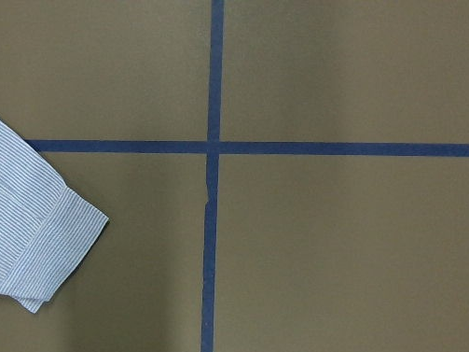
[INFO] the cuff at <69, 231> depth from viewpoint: 14.0 inches
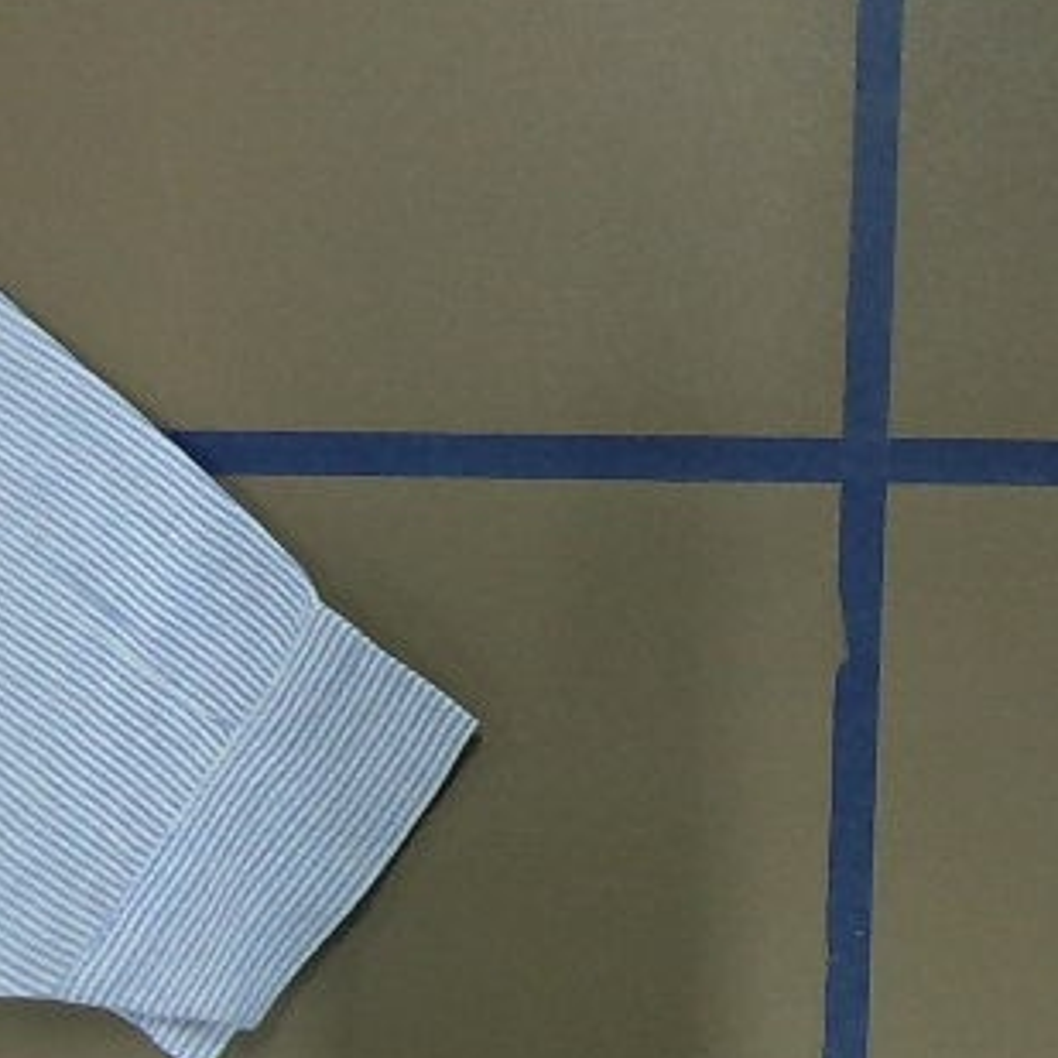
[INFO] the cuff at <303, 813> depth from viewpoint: 13.9 inches
